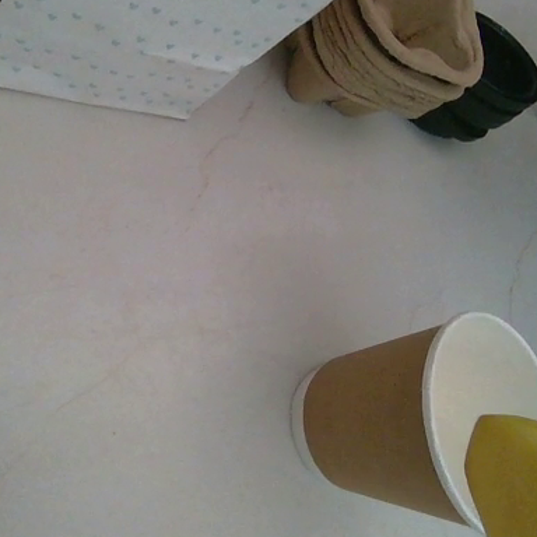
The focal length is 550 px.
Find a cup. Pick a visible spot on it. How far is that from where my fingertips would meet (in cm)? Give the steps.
Where the fingertips would meet: at (198, 445), depth ~ 9.4 cm
Cup: at (386, 416), depth ~ 21.8 cm
Ahead = object depth - fingertip depth = 21.8 - 9.4 = 12.4 cm
Right of the fingertips ~ 7.7 cm
Down from the fingertips ~ 3.5 cm
Total distance = sqrt(ahead**2 + right**2 + down**2) = sqrt(12.4**2 + 7.7**2 + 3.5**2) = 15.0 cm
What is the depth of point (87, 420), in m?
0.225
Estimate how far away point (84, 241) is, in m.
0.247
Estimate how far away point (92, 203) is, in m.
0.254
